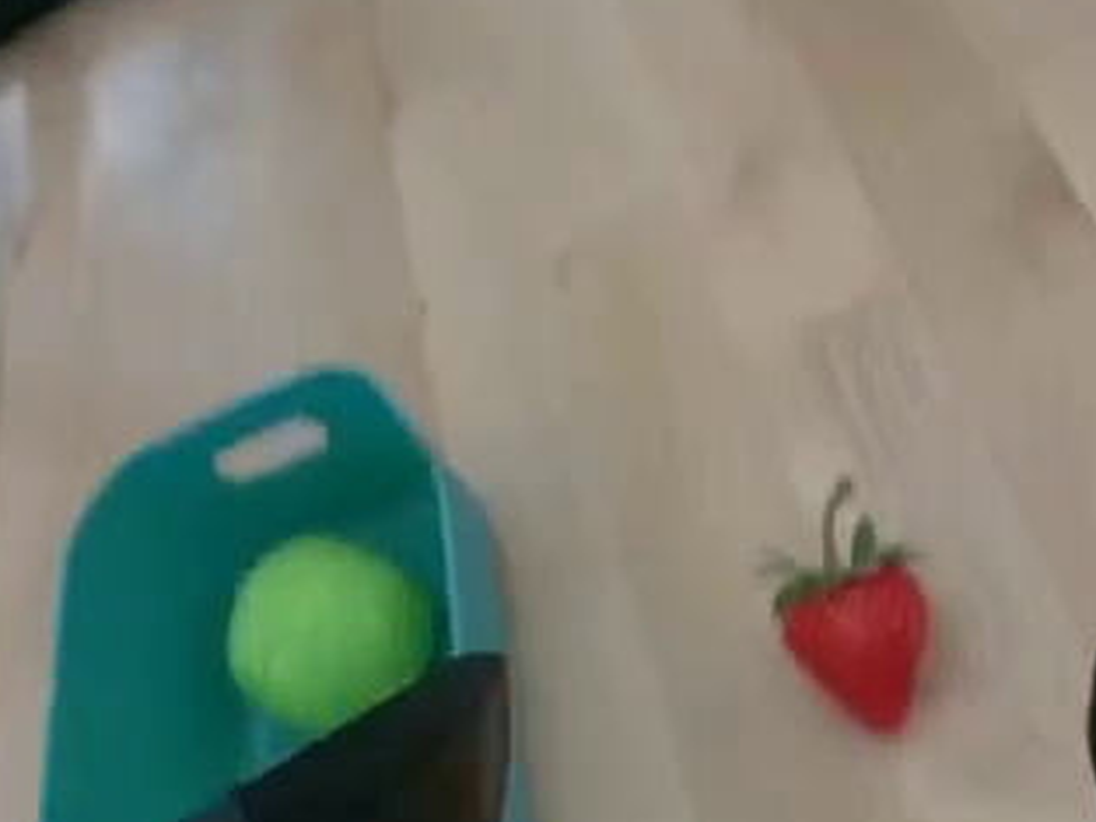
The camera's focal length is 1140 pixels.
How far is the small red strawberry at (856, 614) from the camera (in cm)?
24.0
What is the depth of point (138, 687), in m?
0.287
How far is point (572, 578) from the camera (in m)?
0.297
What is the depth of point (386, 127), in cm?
41.1
